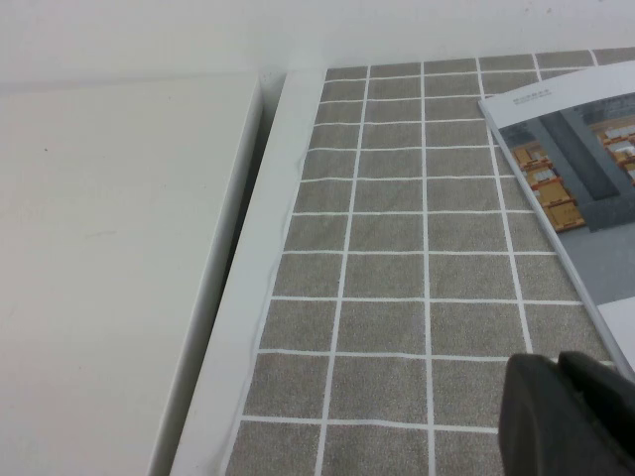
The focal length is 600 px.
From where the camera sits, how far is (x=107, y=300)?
362 millimetres

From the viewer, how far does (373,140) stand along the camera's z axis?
460 millimetres

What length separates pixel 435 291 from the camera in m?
0.334

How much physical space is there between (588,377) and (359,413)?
0.634ft

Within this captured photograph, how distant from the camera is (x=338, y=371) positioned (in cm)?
30.1

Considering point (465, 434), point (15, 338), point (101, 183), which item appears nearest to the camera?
point (465, 434)

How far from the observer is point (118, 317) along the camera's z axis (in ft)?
1.150

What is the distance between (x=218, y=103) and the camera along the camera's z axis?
53.8 centimetres

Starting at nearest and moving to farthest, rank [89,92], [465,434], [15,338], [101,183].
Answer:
[465,434] < [15,338] < [101,183] < [89,92]

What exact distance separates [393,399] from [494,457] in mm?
51

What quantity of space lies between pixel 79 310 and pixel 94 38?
1.055 ft

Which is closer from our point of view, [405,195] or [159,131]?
[405,195]

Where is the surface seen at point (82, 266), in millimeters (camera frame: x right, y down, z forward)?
(-149, 13, 389)

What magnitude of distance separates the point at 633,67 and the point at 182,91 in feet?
1.251

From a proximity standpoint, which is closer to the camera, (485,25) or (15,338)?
(15,338)

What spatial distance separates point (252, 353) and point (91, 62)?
400 millimetres

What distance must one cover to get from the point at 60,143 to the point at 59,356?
0.805 feet

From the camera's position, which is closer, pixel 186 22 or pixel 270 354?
pixel 270 354

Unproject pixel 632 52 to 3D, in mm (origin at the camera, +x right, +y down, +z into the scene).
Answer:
(266, -162, 502)

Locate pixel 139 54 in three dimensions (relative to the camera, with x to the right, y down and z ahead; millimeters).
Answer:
(-166, -183, 575)

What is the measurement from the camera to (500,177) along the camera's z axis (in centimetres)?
40.4

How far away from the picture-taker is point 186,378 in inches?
12.62

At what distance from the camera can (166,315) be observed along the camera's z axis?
348 mm
